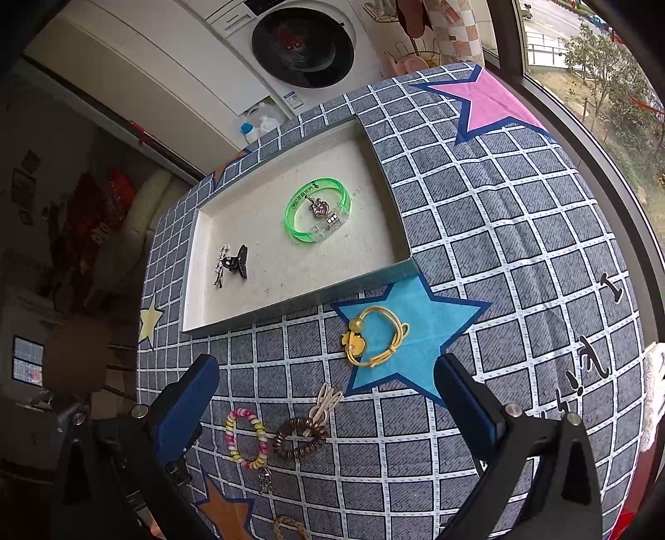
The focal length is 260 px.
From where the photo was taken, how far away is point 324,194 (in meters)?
0.280

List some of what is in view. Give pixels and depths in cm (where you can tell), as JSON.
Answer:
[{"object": "green translucent bangle", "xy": [318, 210]}, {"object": "checked tablecloth", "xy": [499, 233], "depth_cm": 17.7}, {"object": "blue star", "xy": [420, 316], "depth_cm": 19.6}, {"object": "yellow cord hair tie", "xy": [374, 339]}]

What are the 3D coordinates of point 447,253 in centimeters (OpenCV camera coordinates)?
(10.4, -2.5, 20.0)

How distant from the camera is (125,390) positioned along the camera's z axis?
4.536ft

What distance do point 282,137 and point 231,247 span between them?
20.2cm

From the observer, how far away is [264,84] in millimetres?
1019

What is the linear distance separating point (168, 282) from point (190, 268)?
13.1 centimetres

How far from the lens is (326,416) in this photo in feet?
0.675

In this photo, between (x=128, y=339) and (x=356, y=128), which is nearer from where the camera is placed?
(x=356, y=128)

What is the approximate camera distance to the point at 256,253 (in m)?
0.305

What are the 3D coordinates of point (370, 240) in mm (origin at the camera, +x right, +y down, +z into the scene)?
(42, -40, 235)

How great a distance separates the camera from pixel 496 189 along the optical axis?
0.620ft

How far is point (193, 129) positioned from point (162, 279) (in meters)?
0.879

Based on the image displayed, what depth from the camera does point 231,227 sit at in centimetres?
35.2

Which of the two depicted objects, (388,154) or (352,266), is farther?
(388,154)

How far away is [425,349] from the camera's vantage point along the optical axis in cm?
18.6

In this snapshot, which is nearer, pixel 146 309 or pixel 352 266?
pixel 352 266

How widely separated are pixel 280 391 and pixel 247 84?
4.713 feet
